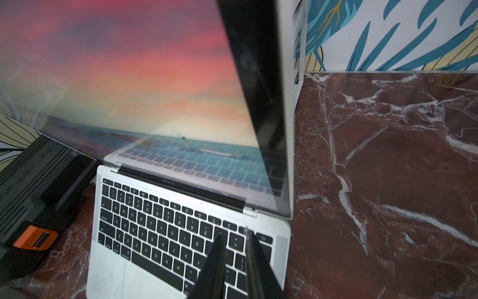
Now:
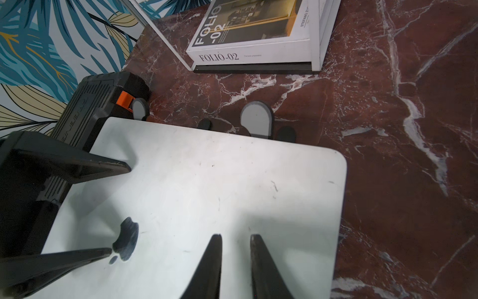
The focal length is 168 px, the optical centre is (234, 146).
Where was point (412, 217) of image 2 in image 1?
[346, 271]
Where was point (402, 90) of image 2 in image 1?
[337, 169]
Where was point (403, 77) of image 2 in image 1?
[337, 160]
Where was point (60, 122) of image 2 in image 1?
[26, 152]
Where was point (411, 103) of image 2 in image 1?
[343, 180]
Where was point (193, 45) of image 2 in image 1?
hidden
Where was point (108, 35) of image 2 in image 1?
hidden
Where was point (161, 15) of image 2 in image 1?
hidden
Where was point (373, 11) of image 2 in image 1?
[319, 110]
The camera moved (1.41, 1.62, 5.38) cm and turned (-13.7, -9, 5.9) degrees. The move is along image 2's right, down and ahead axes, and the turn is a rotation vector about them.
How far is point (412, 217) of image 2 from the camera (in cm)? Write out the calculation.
Same point in image 1: (346, 271)
Lens distortion: small, but non-square pixels can throw off triangulation
Estimated depth ~ 17.8 cm
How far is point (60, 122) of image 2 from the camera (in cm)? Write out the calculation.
Same point in image 1: (26, 152)
Lens distortion: small
Corrected for the turn = (26, 152) rotated by (13.7, 9, -5.9) degrees = (81, 131)
Disparity in x = 81 - 60 = 21 px
Pixels from centre = 81 - 234 = -153 px
Depth = (focal length * move right - pixels from centre * move ahead) / disparity = (168 * 1.41 - (-153) * 5.38) / 21 = (236.88 - (-823.14)) / 21 = 1060.02 / 21 = 50.5 cm
